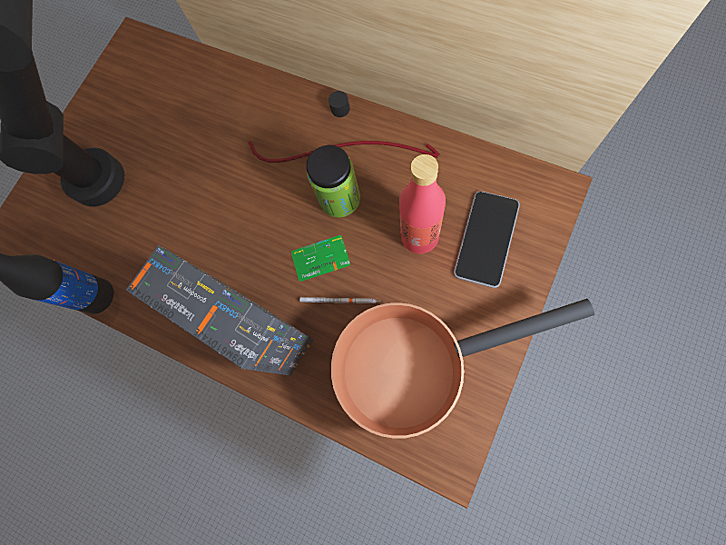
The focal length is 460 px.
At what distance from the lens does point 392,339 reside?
688 millimetres

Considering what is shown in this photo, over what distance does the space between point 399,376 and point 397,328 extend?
0.071 meters

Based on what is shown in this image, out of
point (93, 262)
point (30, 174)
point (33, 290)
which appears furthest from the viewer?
point (30, 174)

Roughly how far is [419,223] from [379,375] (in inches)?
9.24

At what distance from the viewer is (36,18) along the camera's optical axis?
184.7 cm

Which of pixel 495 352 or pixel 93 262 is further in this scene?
pixel 93 262

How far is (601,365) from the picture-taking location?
4.296 feet

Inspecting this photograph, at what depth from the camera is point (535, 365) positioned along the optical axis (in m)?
1.327

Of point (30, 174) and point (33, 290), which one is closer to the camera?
point (33, 290)

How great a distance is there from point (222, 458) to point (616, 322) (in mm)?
1217

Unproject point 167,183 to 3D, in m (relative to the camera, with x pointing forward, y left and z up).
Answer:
(0.798, 0.340, 0.155)

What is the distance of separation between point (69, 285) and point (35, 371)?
3.514 feet

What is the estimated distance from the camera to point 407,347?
0.683 meters

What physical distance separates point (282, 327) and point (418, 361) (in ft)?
0.763

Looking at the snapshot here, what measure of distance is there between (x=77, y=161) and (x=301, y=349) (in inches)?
18.19

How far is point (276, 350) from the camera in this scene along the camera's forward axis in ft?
1.848

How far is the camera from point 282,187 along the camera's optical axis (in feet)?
2.539

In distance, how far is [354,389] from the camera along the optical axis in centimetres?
67.5

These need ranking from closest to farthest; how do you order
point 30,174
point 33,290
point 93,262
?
point 33,290, point 93,262, point 30,174

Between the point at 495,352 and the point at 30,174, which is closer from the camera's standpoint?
the point at 495,352

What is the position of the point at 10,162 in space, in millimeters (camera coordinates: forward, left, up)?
(652, 500, 156)

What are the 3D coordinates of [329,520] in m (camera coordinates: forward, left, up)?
(1.277, 0.092, -0.690)

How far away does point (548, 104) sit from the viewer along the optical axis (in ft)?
2.664
